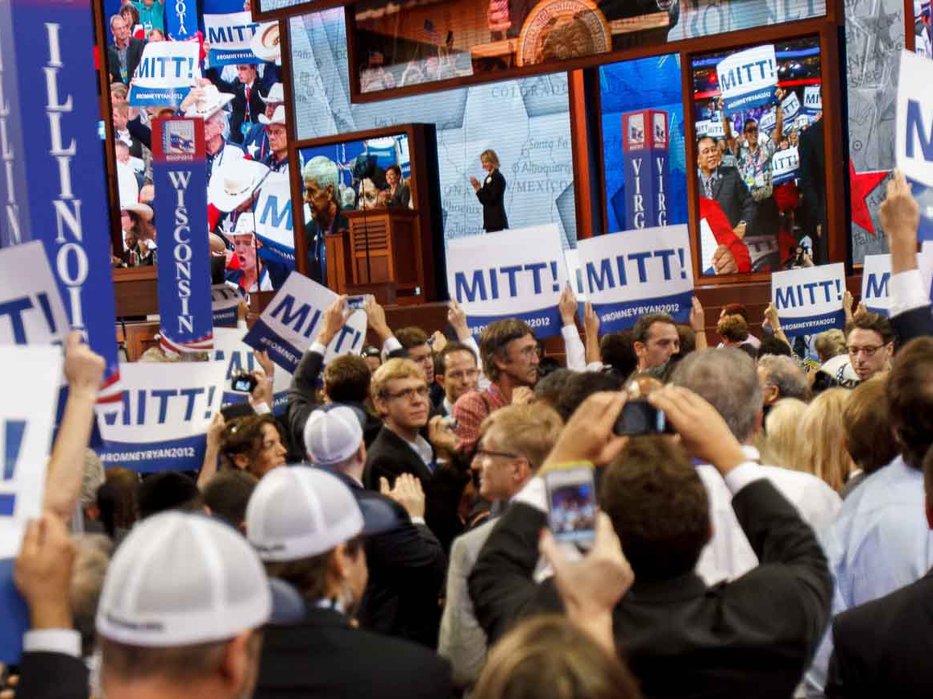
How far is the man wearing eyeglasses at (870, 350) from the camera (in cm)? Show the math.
Edges: (867, 311), (867, 380)
Real span ≈ 28.6 cm
Span in pixels = 380 − 311 = 69 px
Focal length ≈ 1520 px
Depth = focal length × real span ÷ span in pixels = 1520 × 28.6 ÷ 69 = 630.0 cm
